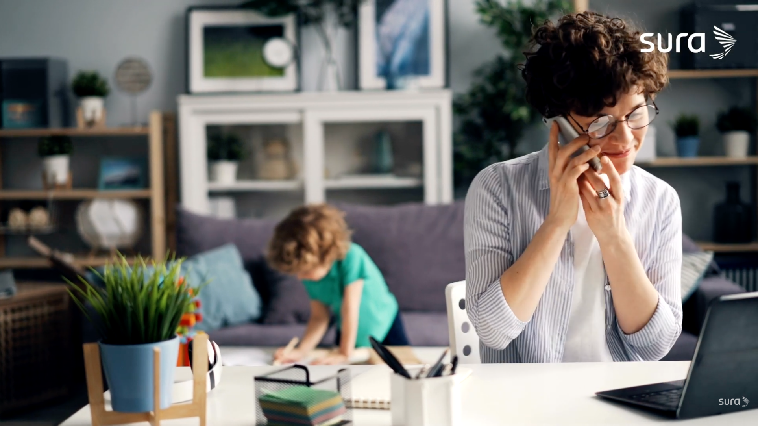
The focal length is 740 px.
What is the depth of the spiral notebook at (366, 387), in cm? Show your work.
Edge pixels: (351, 387), (390, 387)
Real span ≈ 6.2 cm
Apparent span = 390 - 351 = 39 px
Depth = focal length * real span / apparent span = 740 * 6.2 / 39 = 117.6 cm
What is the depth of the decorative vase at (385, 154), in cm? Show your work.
Edge pixels: (382, 130), (384, 173)
Real span ≈ 21.6 cm
Apparent span = sqrt((384 - 382)^2 + (173 - 130)^2) = 43 px
Depth = focal length * real span / apparent span = 740 * 21.6 / 43 = 371.7 cm
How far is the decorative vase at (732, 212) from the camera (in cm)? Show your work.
Edge pixels: (732, 181), (732, 243)
Real span ≈ 30.4 cm
Apparent span = 243 - 181 = 62 px
Depth = focal length * real span / apparent span = 740 * 30.4 / 62 = 362.8 cm
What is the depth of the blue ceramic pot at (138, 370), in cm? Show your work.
Edge pixels: (100, 353), (177, 353)
Real span ≈ 10.2 cm
Apparent span = 177 - 100 = 77 px
Depth = focal length * real span / apparent span = 740 * 10.2 / 77 = 98.0 cm
